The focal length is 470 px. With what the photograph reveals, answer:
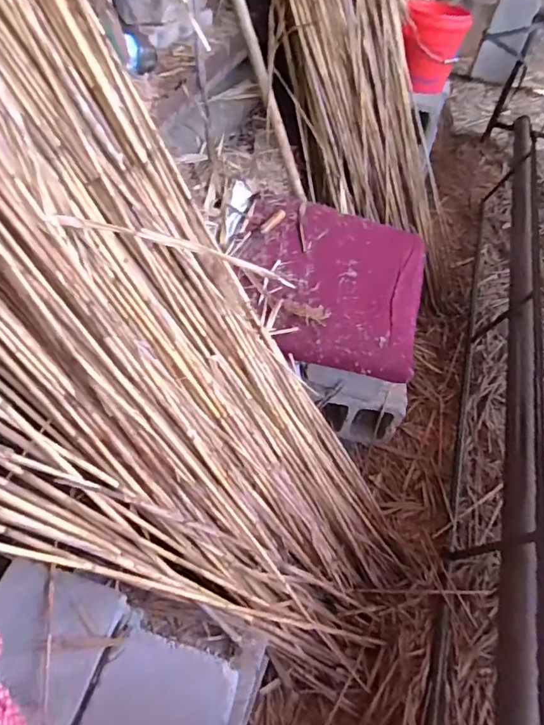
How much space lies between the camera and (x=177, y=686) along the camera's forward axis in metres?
0.691

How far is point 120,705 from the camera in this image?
2.204 ft

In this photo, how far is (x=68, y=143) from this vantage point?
60.4cm

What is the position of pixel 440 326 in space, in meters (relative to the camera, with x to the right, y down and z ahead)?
(0.748, -0.160, 2.112)

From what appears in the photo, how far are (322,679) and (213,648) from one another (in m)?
0.483

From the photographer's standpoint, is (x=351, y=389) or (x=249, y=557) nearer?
(x=249, y=557)

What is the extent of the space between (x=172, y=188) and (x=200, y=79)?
61.7 centimetres

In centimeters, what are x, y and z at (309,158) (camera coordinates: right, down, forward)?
(13.5, -74.7, 170.5)

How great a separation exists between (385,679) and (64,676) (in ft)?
2.950

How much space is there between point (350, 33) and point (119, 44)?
0.819m

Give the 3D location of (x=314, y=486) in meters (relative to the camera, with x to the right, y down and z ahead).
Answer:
(0.097, 0.283, 1.092)

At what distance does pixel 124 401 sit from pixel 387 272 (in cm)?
82.7

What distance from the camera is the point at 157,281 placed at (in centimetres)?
72.3

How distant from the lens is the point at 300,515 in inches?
41.96

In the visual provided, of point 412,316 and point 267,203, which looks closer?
point 412,316

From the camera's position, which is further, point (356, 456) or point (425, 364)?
point (425, 364)

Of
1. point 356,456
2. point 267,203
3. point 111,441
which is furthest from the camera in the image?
point 356,456

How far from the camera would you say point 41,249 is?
528mm

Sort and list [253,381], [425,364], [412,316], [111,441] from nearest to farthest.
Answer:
[111,441]
[253,381]
[412,316]
[425,364]

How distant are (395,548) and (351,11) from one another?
62.69 inches

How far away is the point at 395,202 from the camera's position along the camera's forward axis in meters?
1.810

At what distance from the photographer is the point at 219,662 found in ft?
2.313

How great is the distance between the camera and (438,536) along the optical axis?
4.822 ft
